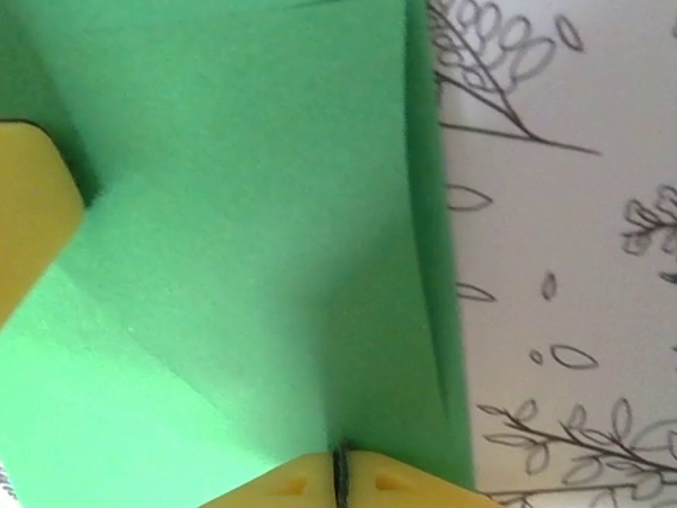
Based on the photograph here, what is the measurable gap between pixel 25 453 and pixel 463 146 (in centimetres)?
11.0

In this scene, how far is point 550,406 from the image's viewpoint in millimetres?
77

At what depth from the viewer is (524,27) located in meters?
0.060

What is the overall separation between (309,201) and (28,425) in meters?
0.083

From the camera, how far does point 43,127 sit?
8.6 cm

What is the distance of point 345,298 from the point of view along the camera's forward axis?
0.265 ft

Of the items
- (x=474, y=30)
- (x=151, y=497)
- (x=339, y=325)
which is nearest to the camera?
(x=474, y=30)

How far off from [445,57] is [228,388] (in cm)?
5.9

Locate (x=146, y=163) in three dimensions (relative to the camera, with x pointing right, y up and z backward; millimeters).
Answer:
(-26, 12, -83)

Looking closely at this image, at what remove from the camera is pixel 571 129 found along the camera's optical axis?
0.063 metres

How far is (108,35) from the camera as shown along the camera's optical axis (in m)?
0.077

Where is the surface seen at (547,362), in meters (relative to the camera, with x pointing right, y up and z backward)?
(0.025, -0.013, -0.075)

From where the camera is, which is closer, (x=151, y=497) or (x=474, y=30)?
(x=474, y=30)

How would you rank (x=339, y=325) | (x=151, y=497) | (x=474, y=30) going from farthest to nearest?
(x=151, y=497) > (x=339, y=325) > (x=474, y=30)

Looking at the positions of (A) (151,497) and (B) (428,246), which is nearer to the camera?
(B) (428,246)

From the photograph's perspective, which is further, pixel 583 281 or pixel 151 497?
pixel 151 497

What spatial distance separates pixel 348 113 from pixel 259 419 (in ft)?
0.167

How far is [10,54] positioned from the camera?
0.083 meters

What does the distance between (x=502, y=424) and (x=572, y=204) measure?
3.2cm

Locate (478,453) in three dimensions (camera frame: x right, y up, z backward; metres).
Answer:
(0.019, -0.027, -0.084)

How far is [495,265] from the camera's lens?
7.2 cm

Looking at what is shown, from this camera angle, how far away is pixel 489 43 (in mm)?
62

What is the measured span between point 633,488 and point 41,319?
95 millimetres
